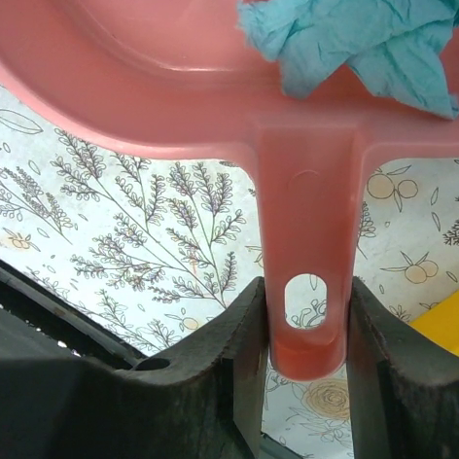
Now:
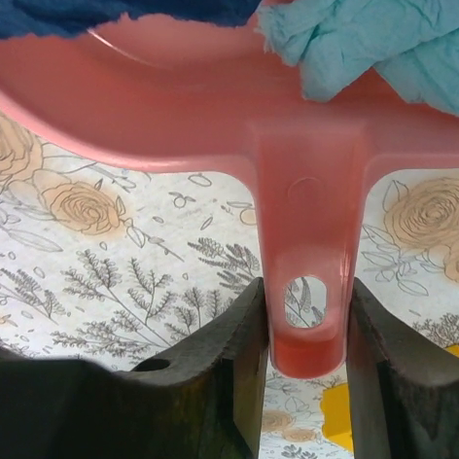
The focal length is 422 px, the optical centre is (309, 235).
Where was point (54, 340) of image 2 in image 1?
[76, 270]
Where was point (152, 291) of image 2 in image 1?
[138, 177]
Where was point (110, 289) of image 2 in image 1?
[100, 182]
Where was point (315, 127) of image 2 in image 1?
moved
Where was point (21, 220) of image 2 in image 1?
out of view
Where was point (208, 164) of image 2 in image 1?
moved
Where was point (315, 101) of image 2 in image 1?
moved
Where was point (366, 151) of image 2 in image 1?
moved
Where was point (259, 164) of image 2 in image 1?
moved
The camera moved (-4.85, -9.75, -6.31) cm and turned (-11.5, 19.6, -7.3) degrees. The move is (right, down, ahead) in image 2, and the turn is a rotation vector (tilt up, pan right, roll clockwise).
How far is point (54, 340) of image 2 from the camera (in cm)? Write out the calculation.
Match in image 1: (76, 270)
Lens distortion: small
With the camera's turn undone = (76, 270) rotated by (11.5, -19.6, 7.3) degrees = (-171, 130)
Disparity in x = -171 - 54 = -225 px
Pixels from centre = -171 - 309 = -480 px
Depth = (focal length * move right - pixels from centre * move ahead) / disparity = (422 * (-4.85) - (-480) * (-6.31)) / (-225) = (-2046.7 - 3028.8) / (-225) = -5075.5 / (-225) = 22.6 cm
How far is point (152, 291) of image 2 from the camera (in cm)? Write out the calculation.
Match in image 1: (138, 177)
Lens distortion: small
With the camera's turn undone = (138, 177) rotated by (11.5, -19.6, 7.3) degrees = (-67, 20)
Disparity in y = 20 - 291 = -271 px
Pixels from centre = 20 - 235 = -215 px
Depth = (focal length * move down - pixels from centre * move ahead) / disparity = (422 * (-9.75) - (-215) * (-6.31)) / (-271) = (-4114.5 - 1356.65) / (-271) = -5471.15 / (-271) = 20.2 cm
